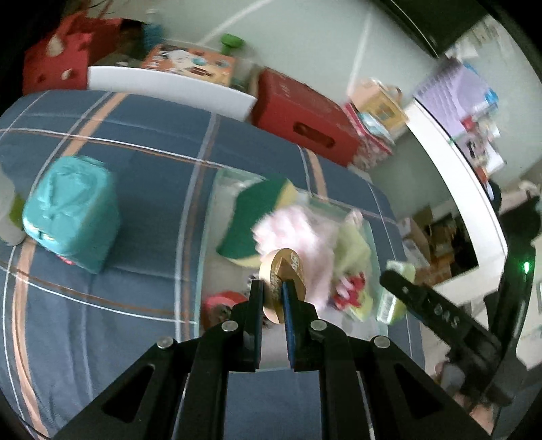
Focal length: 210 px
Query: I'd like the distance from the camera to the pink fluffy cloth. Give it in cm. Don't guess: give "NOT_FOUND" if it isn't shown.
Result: 17 centimeters
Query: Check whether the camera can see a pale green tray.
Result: yes
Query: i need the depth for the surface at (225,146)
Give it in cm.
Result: 32 centimeters
